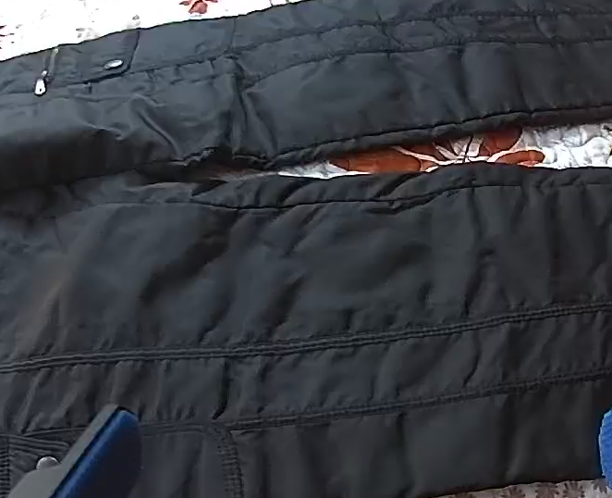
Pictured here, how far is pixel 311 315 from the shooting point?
12.48 inches

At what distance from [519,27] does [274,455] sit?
0.403m

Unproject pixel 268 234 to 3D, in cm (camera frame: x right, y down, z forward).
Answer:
(-2.3, -0.9, 34.9)

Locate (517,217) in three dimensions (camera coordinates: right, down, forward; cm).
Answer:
(13.1, -2.0, 33.6)

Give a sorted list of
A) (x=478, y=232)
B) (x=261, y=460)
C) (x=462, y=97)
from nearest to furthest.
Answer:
(x=261, y=460) < (x=478, y=232) < (x=462, y=97)

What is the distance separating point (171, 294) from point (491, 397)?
0.619ft

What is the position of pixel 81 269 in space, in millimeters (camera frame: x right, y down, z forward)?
(-142, 13, 339)

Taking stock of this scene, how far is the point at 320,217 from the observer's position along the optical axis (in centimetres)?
35.2

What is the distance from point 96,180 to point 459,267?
25.2 cm

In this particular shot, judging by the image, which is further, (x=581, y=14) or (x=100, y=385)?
(x=581, y=14)

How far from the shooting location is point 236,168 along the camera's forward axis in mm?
390

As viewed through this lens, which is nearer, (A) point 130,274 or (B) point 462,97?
(A) point 130,274

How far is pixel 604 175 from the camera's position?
349 mm

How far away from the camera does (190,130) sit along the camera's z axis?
38.8 centimetres

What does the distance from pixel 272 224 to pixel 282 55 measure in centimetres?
17.5

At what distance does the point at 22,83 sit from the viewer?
0.478 m

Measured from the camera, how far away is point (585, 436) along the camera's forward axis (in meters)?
0.260

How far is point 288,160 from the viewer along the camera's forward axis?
38.9 centimetres

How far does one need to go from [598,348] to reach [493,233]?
0.095m

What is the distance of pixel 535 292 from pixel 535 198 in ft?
0.231

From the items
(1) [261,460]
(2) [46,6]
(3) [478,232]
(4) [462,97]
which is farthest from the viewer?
(2) [46,6]

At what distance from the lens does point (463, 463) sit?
26.1 cm

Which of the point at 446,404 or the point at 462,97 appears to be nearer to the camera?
the point at 446,404
